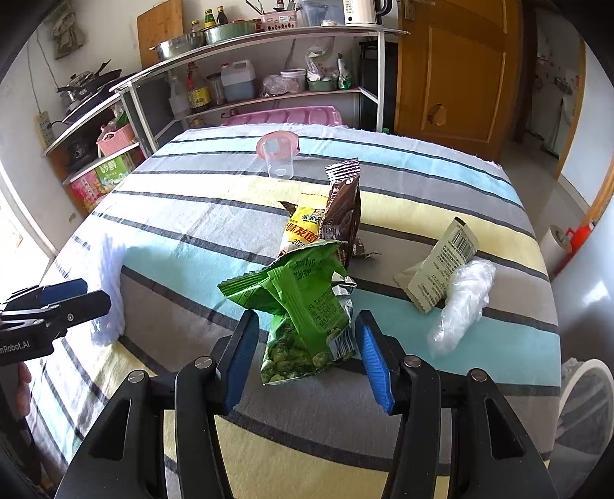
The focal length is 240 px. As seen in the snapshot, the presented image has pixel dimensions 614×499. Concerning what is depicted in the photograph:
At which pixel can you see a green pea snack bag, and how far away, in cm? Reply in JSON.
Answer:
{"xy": [307, 315], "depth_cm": 10.1}

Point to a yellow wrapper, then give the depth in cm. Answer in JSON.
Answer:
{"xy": [301, 226], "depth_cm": 14.7}

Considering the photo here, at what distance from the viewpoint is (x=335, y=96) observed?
3.344 ft

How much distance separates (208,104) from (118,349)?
124.7cm

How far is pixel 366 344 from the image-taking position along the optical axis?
0.317ft

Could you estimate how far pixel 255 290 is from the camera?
102 mm

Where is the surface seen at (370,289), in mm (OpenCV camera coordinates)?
(41, 20, 147)

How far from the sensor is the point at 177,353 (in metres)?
0.127

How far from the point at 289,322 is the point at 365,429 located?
70 mm

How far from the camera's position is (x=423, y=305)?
0.124m

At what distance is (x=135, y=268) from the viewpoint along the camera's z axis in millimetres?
175

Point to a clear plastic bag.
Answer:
[461, 303]

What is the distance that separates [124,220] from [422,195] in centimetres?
33.8

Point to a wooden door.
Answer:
[457, 72]

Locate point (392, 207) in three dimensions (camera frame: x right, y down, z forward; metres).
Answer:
(0.075, -0.044, 0.193)

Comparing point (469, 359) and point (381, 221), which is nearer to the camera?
point (469, 359)

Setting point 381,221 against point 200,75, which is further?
point 200,75

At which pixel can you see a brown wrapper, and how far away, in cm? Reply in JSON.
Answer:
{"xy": [343, 208], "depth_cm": 13.8}

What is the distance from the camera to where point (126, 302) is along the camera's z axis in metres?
0.153

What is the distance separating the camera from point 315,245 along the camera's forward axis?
0.358 feet

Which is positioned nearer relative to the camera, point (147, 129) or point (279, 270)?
point (279, 270)

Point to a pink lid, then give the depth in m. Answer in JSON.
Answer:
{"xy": [278, 153], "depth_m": 0.218}

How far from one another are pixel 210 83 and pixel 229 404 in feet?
4.290
